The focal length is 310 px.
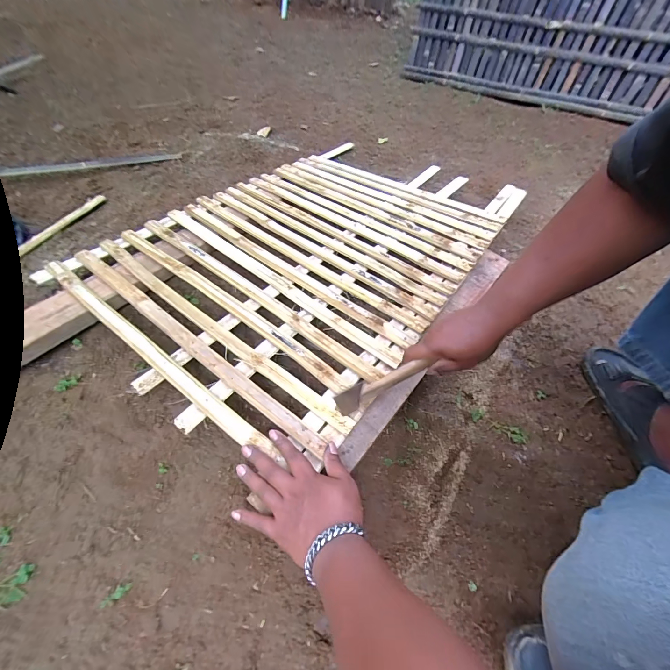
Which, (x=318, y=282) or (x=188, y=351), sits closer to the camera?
(x=188, y=351)

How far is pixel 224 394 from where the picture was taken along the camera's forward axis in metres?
0.48

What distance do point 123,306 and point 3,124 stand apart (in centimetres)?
114.7

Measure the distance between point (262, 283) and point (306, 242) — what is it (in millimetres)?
159

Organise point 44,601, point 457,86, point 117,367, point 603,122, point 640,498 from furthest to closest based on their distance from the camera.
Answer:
point 457,86
point 603,122
point 117,367
point 44,601
point 640,498

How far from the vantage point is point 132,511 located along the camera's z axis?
16.67 inches

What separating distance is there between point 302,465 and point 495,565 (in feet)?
0.95

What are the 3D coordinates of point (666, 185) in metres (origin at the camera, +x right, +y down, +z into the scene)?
(0.262, -0.118, 0.245)

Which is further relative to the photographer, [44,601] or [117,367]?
[117,367]

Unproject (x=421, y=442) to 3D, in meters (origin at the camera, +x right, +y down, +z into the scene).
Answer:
(0.142, 0.176, 0.509)

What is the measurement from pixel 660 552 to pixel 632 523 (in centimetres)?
2.1

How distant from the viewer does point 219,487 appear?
1.452ft

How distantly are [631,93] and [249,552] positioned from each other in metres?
2.38

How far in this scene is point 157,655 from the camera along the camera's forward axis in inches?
13.40

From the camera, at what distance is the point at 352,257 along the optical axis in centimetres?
69.2

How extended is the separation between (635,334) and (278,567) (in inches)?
25.76

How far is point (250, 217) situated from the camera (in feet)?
2.56

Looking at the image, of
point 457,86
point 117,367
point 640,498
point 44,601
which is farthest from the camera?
point 457,86

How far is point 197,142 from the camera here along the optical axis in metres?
1.15

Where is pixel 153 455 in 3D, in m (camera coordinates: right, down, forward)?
(-0.274, 0.182, 0.469)

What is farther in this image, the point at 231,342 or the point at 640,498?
the point at 231,342

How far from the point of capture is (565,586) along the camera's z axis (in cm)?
16.7

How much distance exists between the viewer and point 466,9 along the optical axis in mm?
1526
